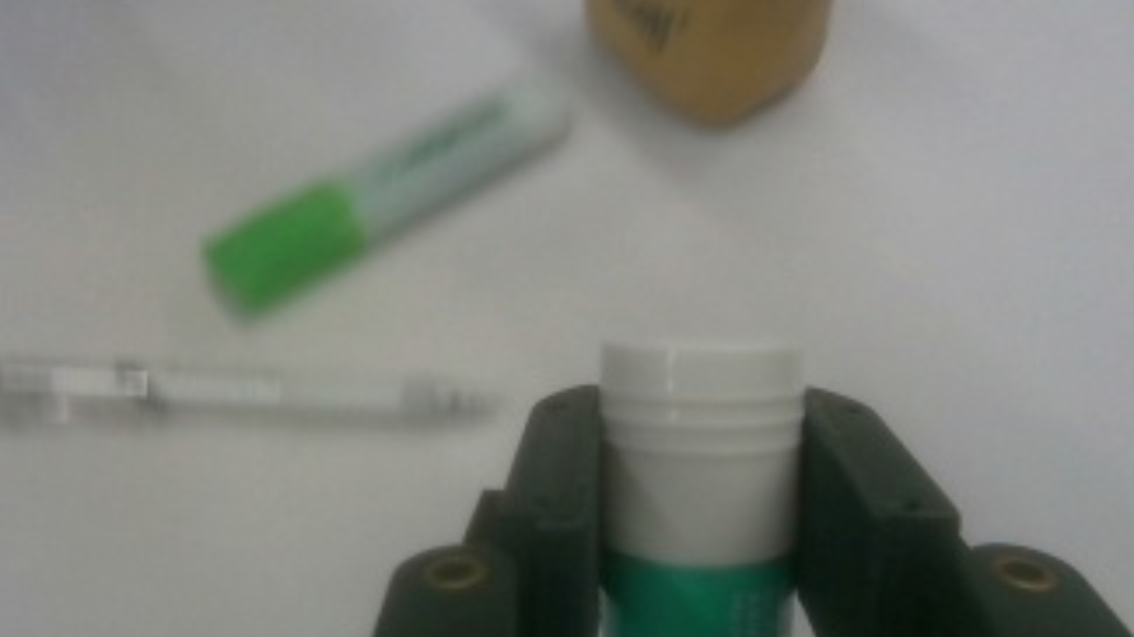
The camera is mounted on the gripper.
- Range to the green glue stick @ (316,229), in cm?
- 21 cm
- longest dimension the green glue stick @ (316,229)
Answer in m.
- 0.12 m
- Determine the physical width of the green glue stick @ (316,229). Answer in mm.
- 21 mm
